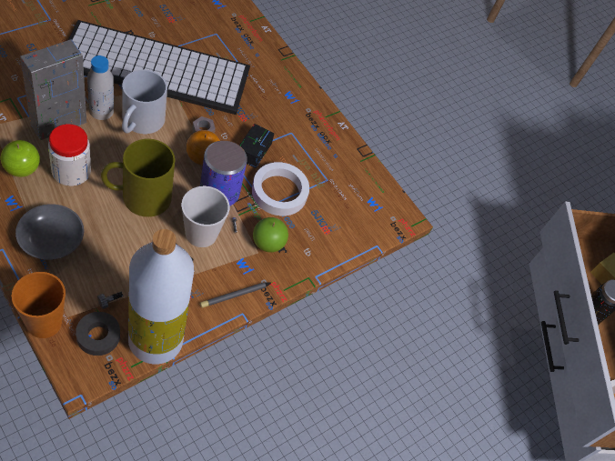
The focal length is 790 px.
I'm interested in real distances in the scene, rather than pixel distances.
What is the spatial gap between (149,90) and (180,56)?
0.424ft

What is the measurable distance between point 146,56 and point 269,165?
347 millimetres

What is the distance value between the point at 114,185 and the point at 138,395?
2.328ft

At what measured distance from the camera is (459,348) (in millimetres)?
2144

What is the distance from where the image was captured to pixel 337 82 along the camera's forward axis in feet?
8.475

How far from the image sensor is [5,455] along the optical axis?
1.767 meters

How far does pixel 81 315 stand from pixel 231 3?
80.1 cm

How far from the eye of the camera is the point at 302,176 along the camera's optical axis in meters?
1.482

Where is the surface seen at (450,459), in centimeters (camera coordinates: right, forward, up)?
(35.6, 197.1, -57.0)

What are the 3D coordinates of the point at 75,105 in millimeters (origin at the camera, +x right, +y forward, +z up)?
(-416, 1424, 224)

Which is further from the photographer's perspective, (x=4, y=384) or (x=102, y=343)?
(x=4, y=384)

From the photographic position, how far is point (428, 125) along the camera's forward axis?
256.2 centimetres

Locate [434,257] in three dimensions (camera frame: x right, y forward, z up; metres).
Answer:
(0.365, 2.288, -0.079)

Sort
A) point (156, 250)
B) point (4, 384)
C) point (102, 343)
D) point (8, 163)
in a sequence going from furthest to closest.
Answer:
point (4, 384)
point (8, 163)
point (102, 343)
point (156, 250)

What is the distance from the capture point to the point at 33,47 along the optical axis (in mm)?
1552

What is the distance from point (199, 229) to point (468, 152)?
1418 mm

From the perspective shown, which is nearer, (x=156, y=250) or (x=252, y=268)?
(x=156, y=250)

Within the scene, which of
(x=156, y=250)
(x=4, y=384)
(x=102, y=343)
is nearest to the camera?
(x=156, y=250)

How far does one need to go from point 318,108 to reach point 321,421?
2.618 ft

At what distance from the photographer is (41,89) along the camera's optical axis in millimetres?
1337

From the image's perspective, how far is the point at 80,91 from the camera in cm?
140.1

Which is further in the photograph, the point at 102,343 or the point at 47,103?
the point at 47,103

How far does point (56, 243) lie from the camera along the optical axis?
1330 millimetres
